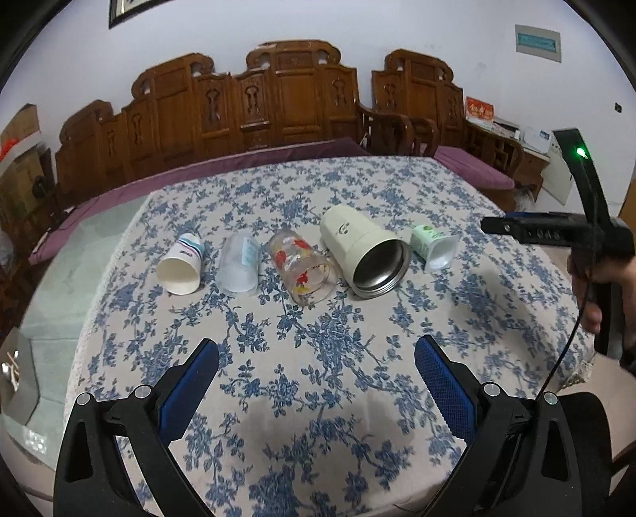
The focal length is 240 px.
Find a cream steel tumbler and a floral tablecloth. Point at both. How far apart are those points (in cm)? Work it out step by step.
Cream steel tumbler: pixel (364, 250), depth ≈ 27.4 cm
Floral tablecloth: pixel (318, 358), depth ≈ 26.6 cm
Offset across the image ≈ 13.3 cm
Depth offset = 27.4 − 26.6 = 0.8 cm
Total distance = √(offset across the image² + depth offset²) = √(13.3² + 0.8²) = 13.3 cm
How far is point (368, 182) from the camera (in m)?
0.589
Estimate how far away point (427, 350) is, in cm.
10.1
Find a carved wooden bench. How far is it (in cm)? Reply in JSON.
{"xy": [278, 107], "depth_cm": 110.5}
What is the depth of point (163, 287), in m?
0.346
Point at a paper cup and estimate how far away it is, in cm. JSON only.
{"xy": [181, 264], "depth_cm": 30.7}
